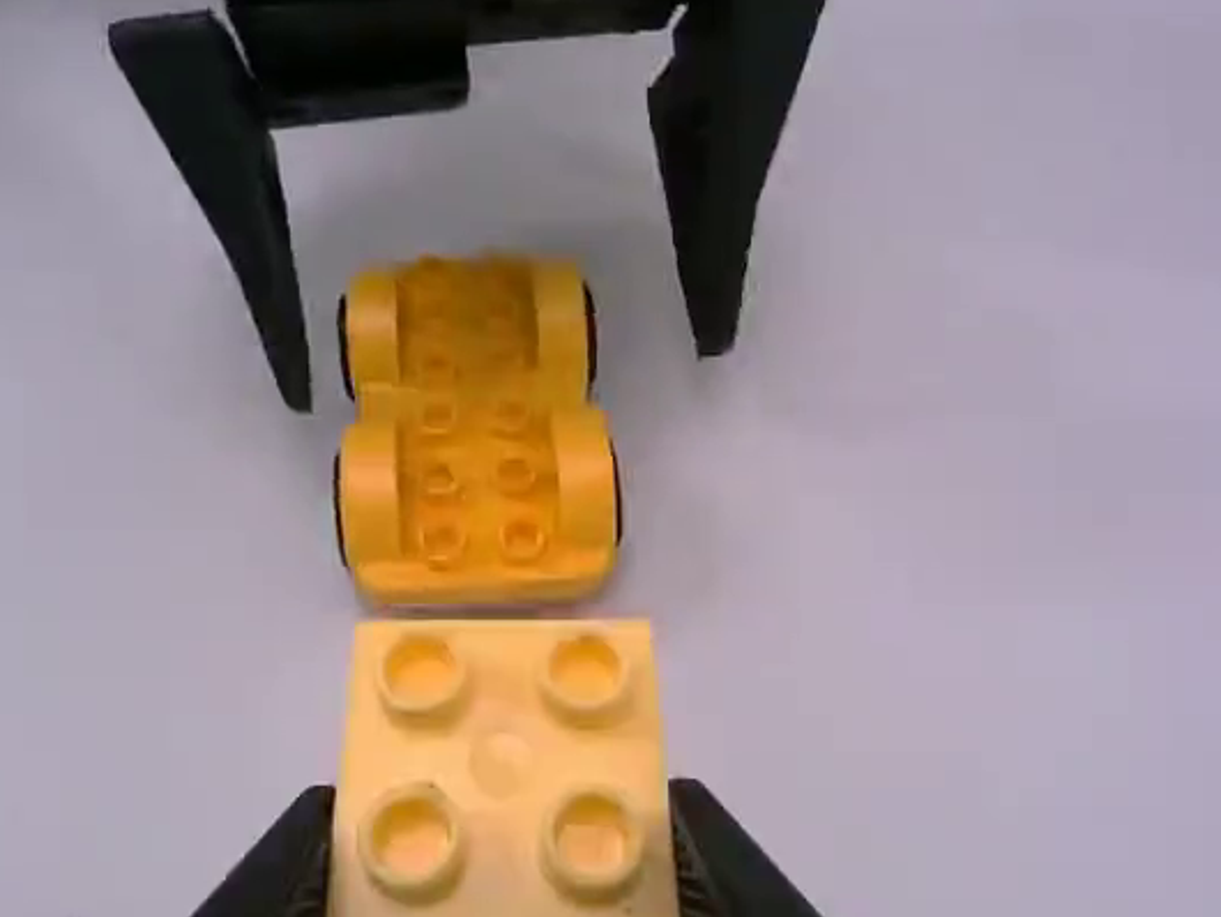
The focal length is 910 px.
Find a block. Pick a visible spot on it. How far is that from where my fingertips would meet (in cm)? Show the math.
Where the fingertips would meet: at (511, 835), depth ≈ 9.5 cm
Block: at (505, 874), depth ≈ 8.1 cm
Ahead = object depth - fingertip depth = 8.1 - 9.5 = -1.4 cm
Right of the fingertips ≈ -0.1 cm
Down from the fingertips ≈ -0.1 cm
Distance = √(ahead² + right² + down²) = √((-1.4)² + (-0.1)² + (-0.1)²) = 1.4 cm
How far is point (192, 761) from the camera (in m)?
0.182
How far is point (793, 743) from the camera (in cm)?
18.3
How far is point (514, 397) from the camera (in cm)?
20.2
